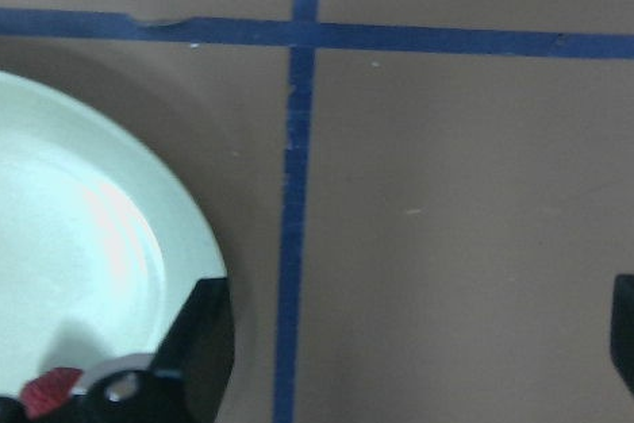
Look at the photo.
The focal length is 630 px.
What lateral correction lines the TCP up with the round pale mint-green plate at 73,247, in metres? Probably 0.133 metres left.
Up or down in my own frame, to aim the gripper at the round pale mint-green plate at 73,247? Move down.
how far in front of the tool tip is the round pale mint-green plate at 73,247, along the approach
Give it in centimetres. 8.6 centimetres in the pointing direction.
